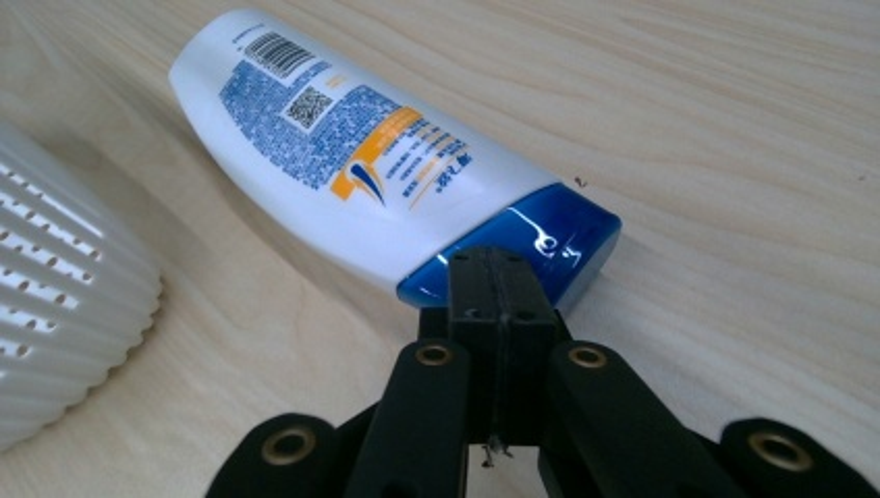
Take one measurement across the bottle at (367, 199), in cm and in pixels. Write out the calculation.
Real span ≈ 5.5 cm
Edges: (334, 259), (423, 102)
Span in the image = √((423 - 334)² + (259 - 102)²) = 180 px
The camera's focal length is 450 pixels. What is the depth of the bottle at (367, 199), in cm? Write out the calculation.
Distance = focal length × real span / span in the image = 450 × 5.5 / 180 = 13.8 cm
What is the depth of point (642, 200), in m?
0.150
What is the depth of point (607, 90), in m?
0.174
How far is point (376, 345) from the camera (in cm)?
14.0
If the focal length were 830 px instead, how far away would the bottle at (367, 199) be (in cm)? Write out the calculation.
Distance = focal length × real span / span in the image = 830 × 5.5 / 180 = 25.4 cm
